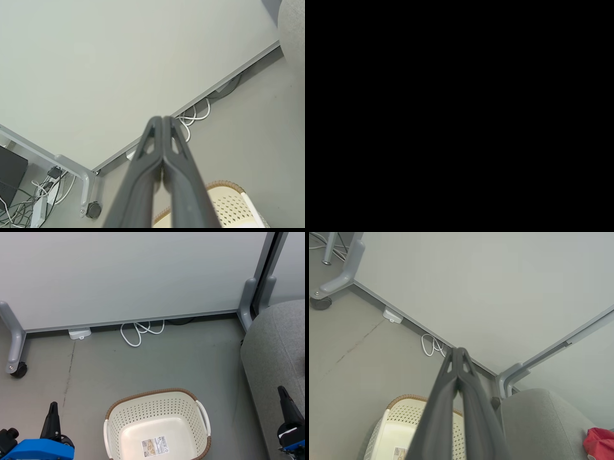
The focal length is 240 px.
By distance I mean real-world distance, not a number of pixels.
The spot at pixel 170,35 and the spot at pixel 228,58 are twenty-one centimetres apart.
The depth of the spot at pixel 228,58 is seventy-five centimetres.
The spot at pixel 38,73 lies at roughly seventy-six centimetres from the camera.
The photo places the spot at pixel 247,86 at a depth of eighty-one centimetres.
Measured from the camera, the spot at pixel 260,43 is seventy-two centimetres away.
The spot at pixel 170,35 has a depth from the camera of seventy centimetres.
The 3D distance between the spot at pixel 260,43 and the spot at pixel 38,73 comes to seventy-one centimetres.
